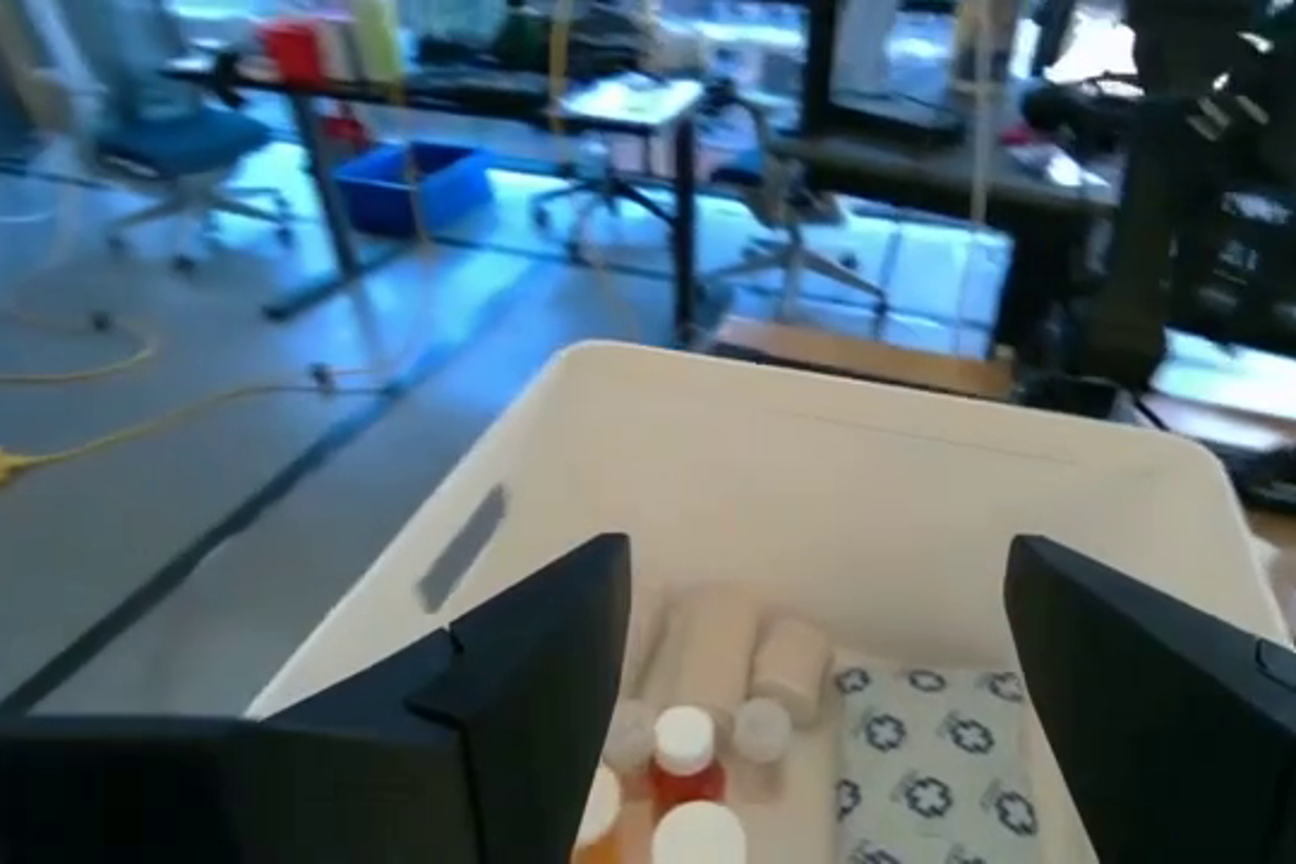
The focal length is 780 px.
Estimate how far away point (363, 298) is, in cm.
273.5
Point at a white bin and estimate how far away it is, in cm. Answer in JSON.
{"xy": [843, 493], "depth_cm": 48.8}
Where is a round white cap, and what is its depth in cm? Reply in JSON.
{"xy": [762, 721], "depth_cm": 46.3}
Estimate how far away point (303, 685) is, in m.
0.29
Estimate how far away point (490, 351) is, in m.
2.49
